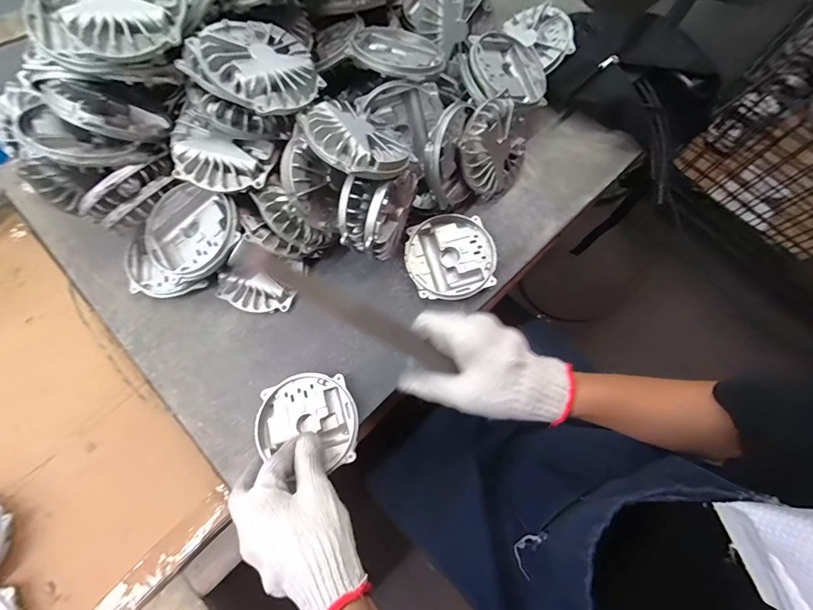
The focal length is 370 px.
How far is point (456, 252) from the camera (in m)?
0.458
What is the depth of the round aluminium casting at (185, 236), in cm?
41.5
